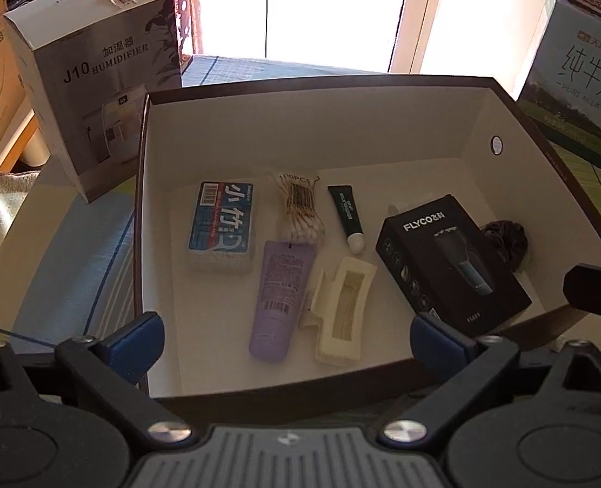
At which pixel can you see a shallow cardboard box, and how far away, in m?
(296, 113), 0.349 m

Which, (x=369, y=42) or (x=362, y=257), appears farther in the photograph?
(x=369, y=42)

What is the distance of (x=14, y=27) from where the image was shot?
240 millimetres

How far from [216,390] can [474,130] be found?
37.1 centimetres

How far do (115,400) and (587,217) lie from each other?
1.139 feet

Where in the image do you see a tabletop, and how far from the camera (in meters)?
(80, 253), 0.339 meters

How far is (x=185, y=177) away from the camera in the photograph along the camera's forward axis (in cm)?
38.1

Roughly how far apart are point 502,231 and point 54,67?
417 millimetres

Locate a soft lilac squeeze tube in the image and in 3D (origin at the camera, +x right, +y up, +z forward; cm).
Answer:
(280, 297), at (-1.6, -4.1, 31.0)

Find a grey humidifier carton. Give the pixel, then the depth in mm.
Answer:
(101, 75), 288 mm

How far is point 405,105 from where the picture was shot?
36.6 cm

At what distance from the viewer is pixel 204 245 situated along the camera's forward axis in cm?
32.1

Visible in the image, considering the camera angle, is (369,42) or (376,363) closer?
(376,363)

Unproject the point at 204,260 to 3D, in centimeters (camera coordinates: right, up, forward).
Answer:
(-7.9, -1.4, 32.3)

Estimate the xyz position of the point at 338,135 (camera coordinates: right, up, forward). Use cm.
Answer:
(3.8, 10.6, 38.3)

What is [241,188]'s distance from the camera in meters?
0.358

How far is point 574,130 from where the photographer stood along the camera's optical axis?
469mm

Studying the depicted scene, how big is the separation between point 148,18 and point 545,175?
1.239ft

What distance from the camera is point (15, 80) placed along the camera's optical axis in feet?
3.034

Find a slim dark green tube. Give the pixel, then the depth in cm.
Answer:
[347, 218], 37.7 cm

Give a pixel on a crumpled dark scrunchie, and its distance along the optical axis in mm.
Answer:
[507,237], 349 mm

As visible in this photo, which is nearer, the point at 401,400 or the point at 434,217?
the point at 401,400

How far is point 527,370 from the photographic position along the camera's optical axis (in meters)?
0.083
